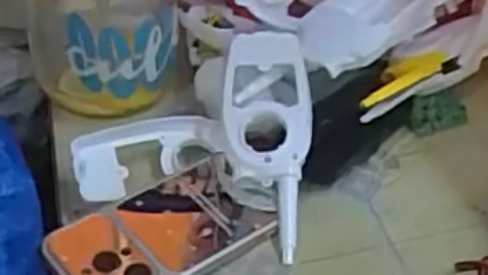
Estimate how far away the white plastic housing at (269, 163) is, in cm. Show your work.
Opposite edges: (298, 40), (281, 260)
Physical size ~ 14.4 cm
Size in pixels = sqrt((298 - 281)**2 + (260 - 40)**2) = 221 px
Focal length ~ 800 px
Distance from the camera = focal length * physical size / size in pixels = 800 * 14.4 / 221 = 52.1 cm
